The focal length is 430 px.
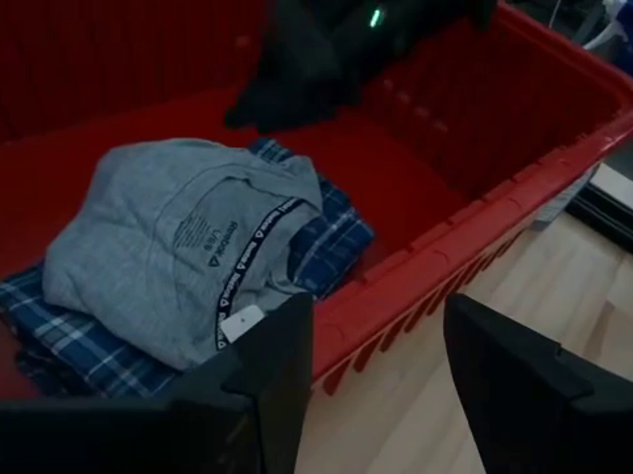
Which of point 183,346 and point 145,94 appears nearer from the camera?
point 183,346

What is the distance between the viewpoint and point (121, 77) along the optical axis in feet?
1.570

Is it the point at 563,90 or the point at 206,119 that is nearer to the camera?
the point at 563,90

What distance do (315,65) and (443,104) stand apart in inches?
10.92

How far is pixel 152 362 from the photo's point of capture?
303 millimetres

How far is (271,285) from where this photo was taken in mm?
363

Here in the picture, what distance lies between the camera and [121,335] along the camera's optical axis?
301 millimetres

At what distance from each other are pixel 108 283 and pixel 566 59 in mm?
431

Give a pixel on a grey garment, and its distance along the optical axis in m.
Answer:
[177, 244], 0.349 m

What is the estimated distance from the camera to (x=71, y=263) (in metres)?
0.321

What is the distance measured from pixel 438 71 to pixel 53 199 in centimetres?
42.8

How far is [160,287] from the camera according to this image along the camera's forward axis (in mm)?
327

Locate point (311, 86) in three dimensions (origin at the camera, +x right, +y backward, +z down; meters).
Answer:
(-0.003, -0.276, -0.097)

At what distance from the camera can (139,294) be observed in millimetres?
319

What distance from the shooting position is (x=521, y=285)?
0.508 m

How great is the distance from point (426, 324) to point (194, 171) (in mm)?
279

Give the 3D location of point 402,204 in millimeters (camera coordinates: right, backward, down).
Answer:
(104, -509, -39)
